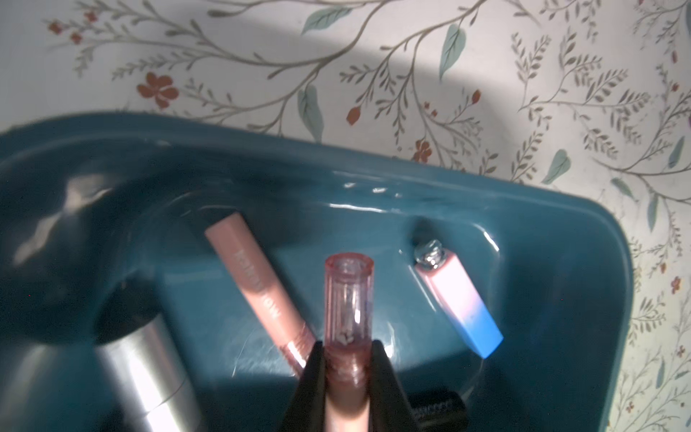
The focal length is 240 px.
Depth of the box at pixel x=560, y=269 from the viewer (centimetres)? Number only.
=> 12.7
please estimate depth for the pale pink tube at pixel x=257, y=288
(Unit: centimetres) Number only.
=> 11.2
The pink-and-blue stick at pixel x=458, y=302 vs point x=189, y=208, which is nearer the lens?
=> point x=189, y=208
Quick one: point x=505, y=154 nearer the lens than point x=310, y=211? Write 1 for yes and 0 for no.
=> 0
